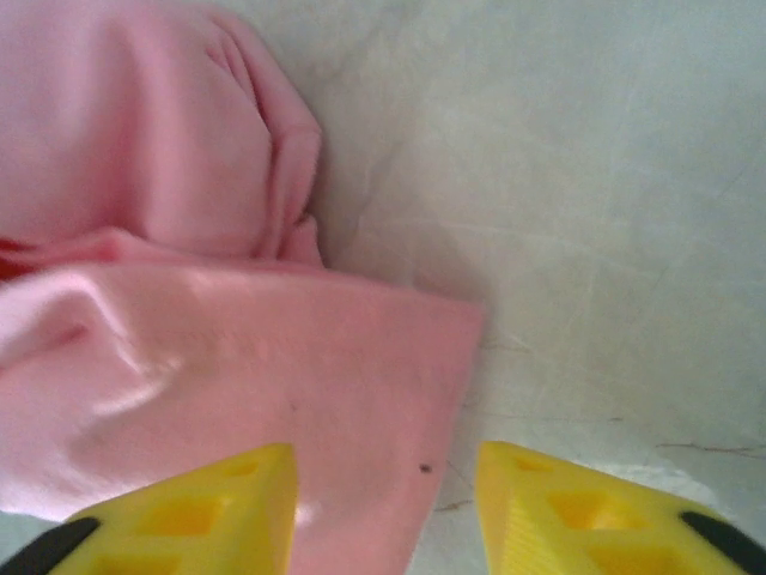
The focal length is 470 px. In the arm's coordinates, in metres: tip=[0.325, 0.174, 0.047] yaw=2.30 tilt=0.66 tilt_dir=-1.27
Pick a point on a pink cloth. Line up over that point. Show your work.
Pink cloth: at (180, 334)
Going straight down, the gripper lands at: (453, 410)
Offset right in the image ≈ -0.045 m
Offset up in the image ≈ 0.024 m
Image right, in the arm's axes = (cos(yaw), sin(yaw)) = (cos(2.30), sin(2.30)) = (-0.666, 0.746)
Image up, in the arm's axes = (-sin(yaw), cos(yaw)) = (-0.746, -0.666)
Move = offset right × image right + offset up × image up = -0.045 × (-0.666, 0.746) + 0.024 × (-0.746, -0.666) = (0.012, -0.050) m
Goal = tip + move = (0.325, 0.174) + (0.012, -0.050) = (0.337, 0.124) m
Distance to move = √(0.012² + (-0.050)²) = 0.051 m
Lined up before the move (within 0.02 m)? 0.051 ≥ 0.02, so no
